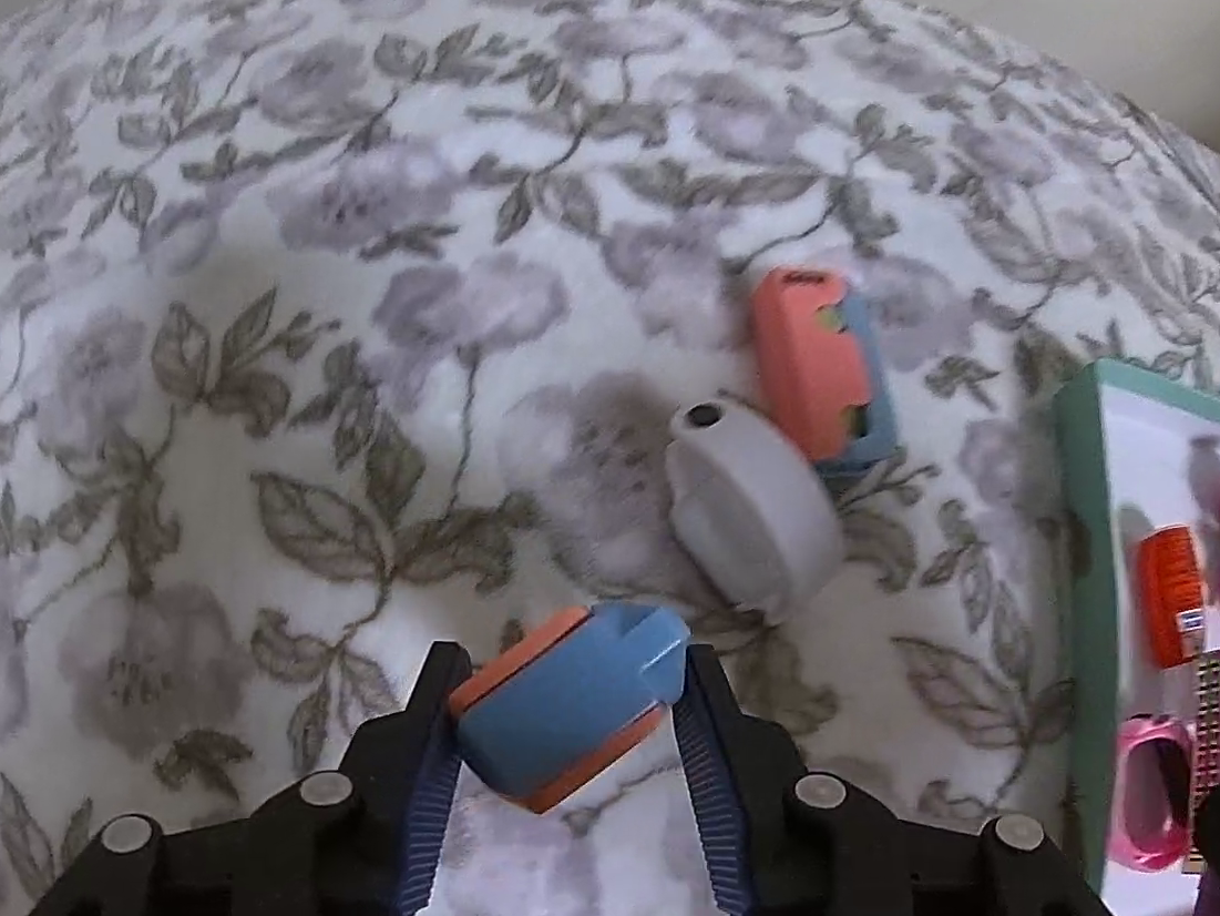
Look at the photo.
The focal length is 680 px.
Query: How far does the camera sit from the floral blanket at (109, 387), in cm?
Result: Roughly 21.9 cm from the viewpoint.
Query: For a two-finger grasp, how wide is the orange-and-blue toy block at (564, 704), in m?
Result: About 0.023 m, judging by the image.
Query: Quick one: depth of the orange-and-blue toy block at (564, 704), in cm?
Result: Roughly 9.3 cm from the viewpoint.
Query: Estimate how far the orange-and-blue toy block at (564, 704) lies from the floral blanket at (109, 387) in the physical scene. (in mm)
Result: It's about 227 mm.
